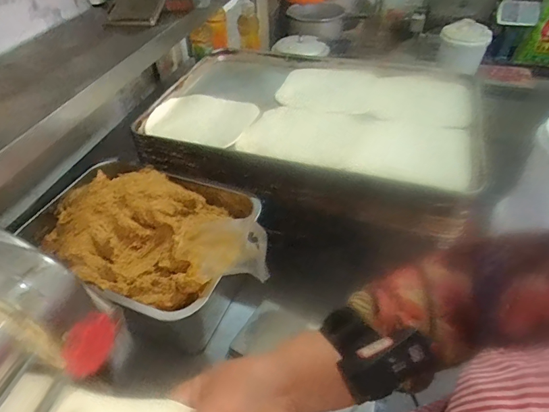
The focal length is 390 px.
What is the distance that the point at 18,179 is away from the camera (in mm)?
933

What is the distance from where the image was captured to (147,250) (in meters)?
0.596

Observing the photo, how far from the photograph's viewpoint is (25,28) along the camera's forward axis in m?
0.804

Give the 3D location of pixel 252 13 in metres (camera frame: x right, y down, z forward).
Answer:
(-0.071, -0.607, 1.230)

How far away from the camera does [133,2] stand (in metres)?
0.861

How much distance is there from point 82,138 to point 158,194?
607 millimetres

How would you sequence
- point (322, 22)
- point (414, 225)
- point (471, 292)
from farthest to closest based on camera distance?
point (322, 22)
point (414, 225)
point (471, 292)

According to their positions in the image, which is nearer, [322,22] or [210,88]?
[210,88]

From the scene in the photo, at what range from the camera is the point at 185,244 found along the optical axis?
560mm

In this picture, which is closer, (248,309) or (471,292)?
(471,292)

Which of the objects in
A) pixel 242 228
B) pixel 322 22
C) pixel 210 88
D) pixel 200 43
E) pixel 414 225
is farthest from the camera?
pixel 322 22

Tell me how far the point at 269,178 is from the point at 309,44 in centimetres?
151.1

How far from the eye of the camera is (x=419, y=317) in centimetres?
34.0

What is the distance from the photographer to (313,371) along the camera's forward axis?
333 mm

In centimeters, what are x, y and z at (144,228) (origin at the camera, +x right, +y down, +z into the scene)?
(-20.1, 3.5, 59.6)

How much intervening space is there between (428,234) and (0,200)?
3.070 ft

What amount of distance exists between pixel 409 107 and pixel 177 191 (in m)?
0.584

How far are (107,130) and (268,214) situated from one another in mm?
685

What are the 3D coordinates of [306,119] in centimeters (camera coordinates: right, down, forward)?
(6.3, -17.0, 77.2)

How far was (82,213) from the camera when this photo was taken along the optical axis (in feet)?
1.859

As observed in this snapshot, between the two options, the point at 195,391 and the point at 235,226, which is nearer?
the point at 195,391

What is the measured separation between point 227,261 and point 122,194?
0.691 ft

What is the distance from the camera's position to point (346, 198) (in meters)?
0.643
